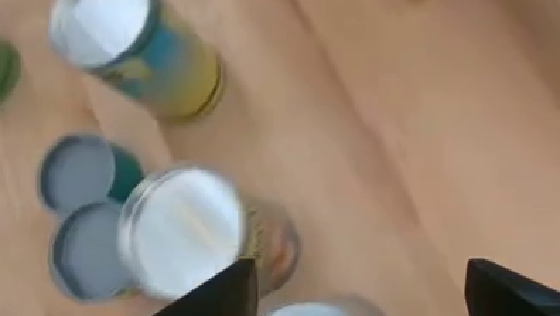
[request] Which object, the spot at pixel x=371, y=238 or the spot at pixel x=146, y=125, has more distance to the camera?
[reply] The spot at pixel x=146, y=125 is the farther one.
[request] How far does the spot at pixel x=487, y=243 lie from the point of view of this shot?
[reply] Approximately 10.6 inches.
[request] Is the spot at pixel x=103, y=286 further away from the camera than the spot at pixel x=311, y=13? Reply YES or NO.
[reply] NO
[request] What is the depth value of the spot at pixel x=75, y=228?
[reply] Maybe 11.8 inches.
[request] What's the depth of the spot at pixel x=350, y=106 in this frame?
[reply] Roughly 12.7 inches.
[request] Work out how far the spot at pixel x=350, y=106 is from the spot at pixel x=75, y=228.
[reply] Around 7.8 inches, point to point.
